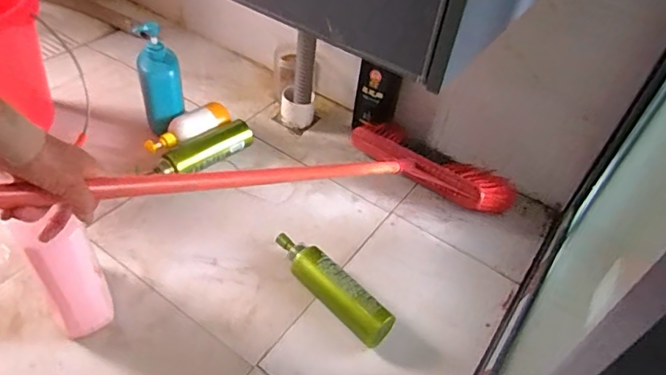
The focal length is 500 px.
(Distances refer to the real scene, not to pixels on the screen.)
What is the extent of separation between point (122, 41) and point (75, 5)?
265mm

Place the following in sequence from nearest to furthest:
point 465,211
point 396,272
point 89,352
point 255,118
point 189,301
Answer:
point 89,352 < point 189,301 < point 396,272 < point 465,211 < point 255,118

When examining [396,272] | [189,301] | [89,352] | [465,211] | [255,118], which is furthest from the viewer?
[255,118]

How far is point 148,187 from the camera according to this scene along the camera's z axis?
0.512m

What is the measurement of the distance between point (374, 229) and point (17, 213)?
0.644m

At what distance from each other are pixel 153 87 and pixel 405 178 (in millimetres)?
549

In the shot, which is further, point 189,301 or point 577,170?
point 577,170

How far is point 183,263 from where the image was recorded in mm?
849

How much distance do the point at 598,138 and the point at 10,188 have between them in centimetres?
86.7

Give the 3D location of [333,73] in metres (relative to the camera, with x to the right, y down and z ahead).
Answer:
(0.002, -0.278, 1.209)

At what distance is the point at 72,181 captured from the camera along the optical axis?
1.366 ft

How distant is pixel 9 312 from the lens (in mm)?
746

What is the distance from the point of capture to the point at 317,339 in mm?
767

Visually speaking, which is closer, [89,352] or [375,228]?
[89,352]

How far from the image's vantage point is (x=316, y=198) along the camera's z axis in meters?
1.002

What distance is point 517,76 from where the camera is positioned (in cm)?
90.8

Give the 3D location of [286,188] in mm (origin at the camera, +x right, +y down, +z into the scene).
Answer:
(-93, 2, 1002)

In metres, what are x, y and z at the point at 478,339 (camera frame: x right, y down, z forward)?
(0.235, 0.246, 0.804)

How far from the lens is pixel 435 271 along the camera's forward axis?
89.8 cm

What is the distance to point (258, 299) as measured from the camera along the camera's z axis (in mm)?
809

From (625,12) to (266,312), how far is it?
729 millimetres

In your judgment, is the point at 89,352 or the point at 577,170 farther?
the point at 577,170

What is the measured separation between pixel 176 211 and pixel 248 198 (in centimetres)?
13.7
